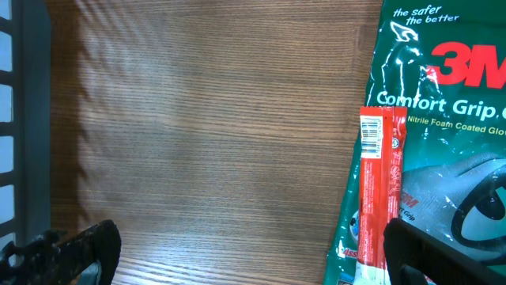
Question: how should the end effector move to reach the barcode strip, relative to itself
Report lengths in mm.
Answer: 90 to the right, 1 up and 110 forward

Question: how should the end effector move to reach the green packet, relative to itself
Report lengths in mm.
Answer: 133 to the right, 40 up and 116 forward

